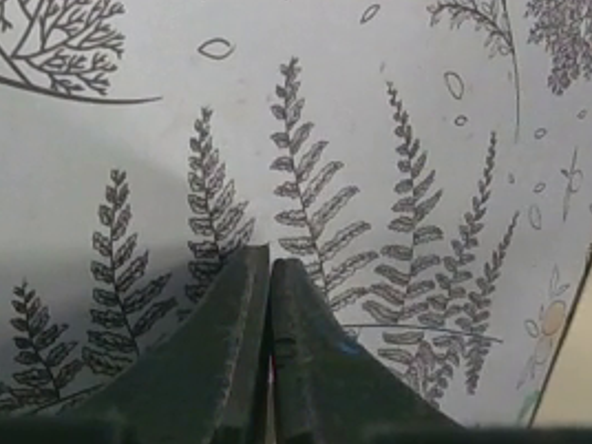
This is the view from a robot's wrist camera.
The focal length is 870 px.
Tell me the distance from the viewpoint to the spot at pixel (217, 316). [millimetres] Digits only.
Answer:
111
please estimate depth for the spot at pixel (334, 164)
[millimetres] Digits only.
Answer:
162
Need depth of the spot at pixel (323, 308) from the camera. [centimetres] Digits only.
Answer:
11.7
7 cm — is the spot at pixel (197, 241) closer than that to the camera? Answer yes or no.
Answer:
No
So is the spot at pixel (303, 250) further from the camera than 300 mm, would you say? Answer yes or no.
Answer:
No
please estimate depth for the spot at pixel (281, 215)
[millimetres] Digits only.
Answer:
155
